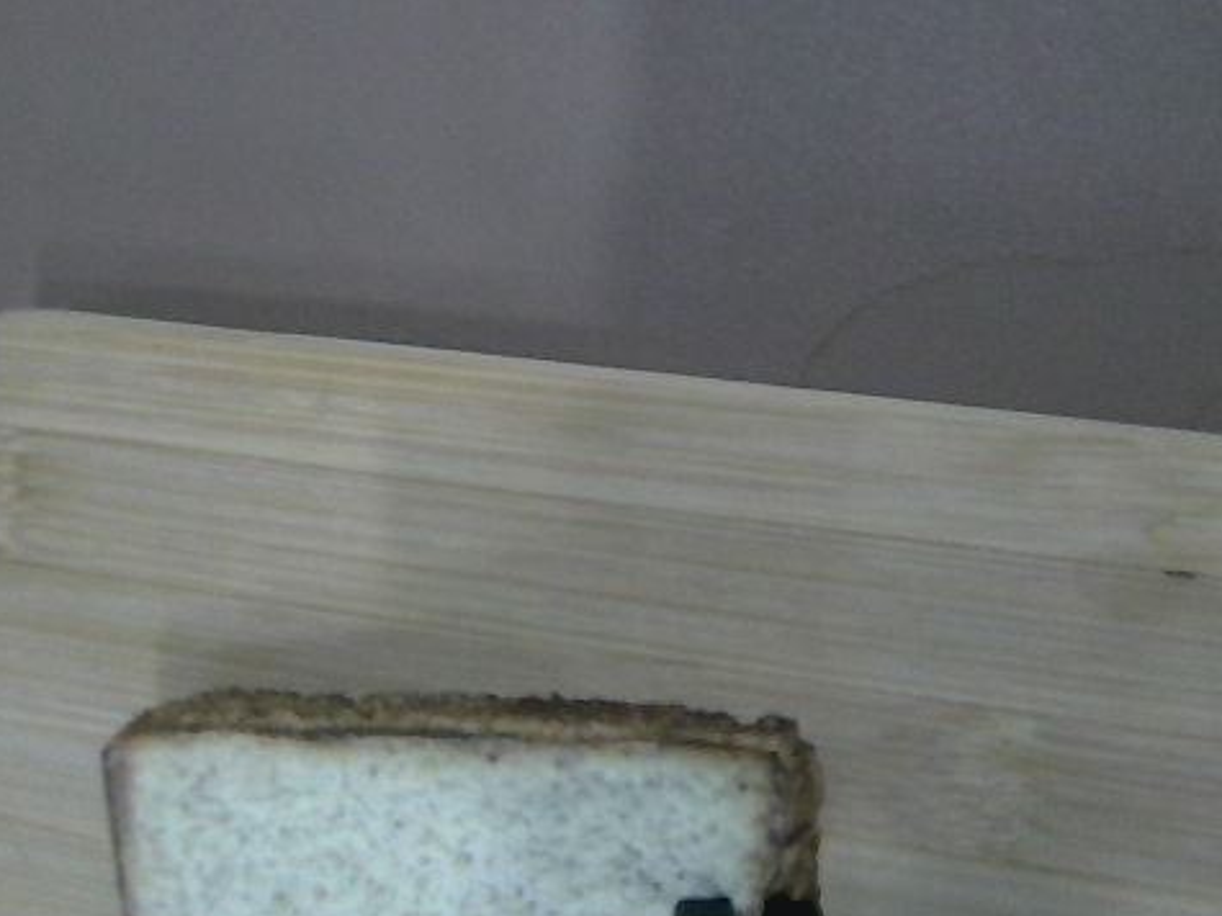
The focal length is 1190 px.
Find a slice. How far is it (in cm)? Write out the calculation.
Location: (443, 842)
Opposite edges: (109, 814), (819, 814)
Size in the image = 819 - 109 = 710 px
Real size ≈ 10.1 cm
Distance from the camera = focal length × real size / size in the image = 1190 × 10.1 / 710 = 16.9 cm
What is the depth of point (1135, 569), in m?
0.170
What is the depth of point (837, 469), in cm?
17.8
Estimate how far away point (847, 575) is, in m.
0.177
